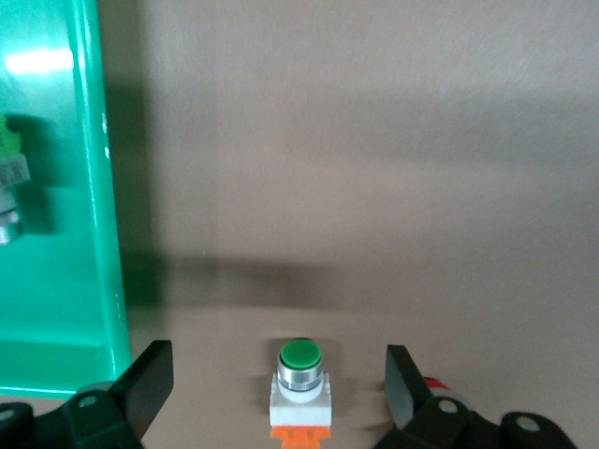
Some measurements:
The gripper-frame move from the fingertips to the green tray @ [63, 320] is 136 millimeters to the left, 1 millimeter up and 55 millimeters forward.
